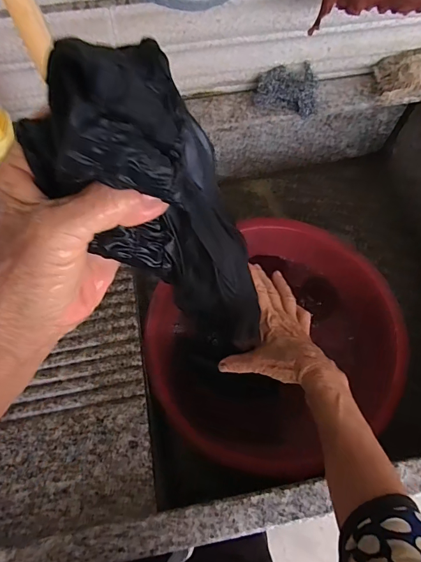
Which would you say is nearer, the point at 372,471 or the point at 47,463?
the point at 372,471

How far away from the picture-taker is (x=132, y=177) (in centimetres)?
15.4

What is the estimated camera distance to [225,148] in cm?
72.4

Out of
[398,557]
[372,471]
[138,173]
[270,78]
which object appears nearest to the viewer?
[138,173]

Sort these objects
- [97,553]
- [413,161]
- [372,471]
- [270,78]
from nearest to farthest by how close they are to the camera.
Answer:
[372,471], [97,553], [270,78], [413,161]

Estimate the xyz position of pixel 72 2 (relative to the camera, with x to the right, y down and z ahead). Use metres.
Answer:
(-0.160, -0.322, 0.475)

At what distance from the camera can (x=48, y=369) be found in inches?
20.82

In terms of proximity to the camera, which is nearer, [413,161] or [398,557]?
[398,557]

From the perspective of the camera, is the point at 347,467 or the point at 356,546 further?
the point at 347,467

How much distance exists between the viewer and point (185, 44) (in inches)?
21.00

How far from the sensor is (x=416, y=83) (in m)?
0.595

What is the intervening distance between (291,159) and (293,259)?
0.750ft

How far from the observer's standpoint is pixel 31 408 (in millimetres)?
505

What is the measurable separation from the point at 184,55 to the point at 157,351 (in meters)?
0.412

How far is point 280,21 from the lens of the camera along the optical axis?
20.50 inches

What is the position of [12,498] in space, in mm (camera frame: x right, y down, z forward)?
(-228, 251, 451)

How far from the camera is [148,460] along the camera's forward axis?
0.467 m

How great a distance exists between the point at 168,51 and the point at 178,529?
58.2 centimetres

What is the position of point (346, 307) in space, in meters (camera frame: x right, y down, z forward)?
(0.224, 0.043, 0.649)

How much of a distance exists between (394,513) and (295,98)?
1.748 feet

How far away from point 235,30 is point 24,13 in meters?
0.300

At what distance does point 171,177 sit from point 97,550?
1.367 feet

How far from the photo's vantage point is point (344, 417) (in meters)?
0.348
